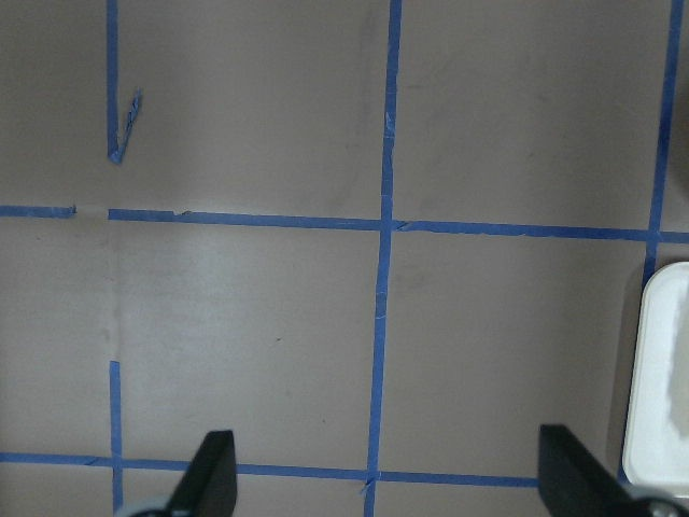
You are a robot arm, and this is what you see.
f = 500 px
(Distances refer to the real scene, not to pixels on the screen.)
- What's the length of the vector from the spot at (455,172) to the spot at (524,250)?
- 9.3 cm.
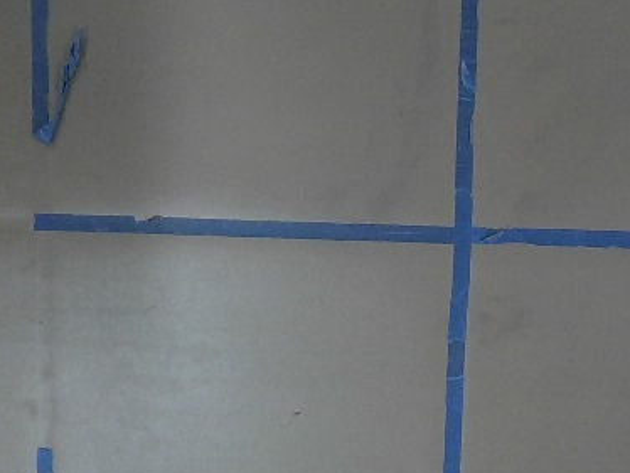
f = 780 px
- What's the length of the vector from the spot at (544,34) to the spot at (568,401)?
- 21.1 cm.
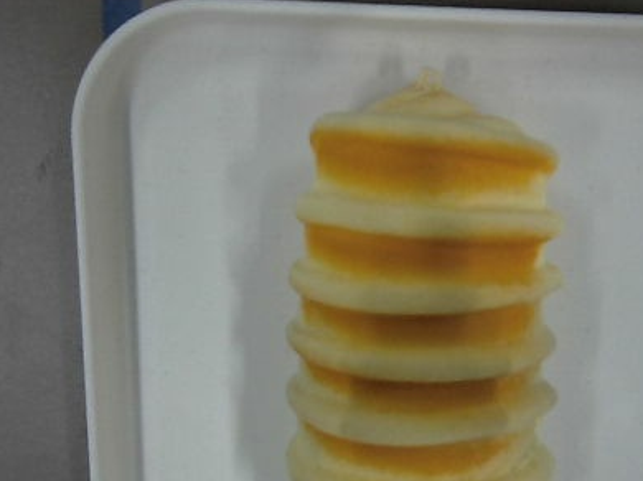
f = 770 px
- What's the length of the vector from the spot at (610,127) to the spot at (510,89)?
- 2.8 cm.
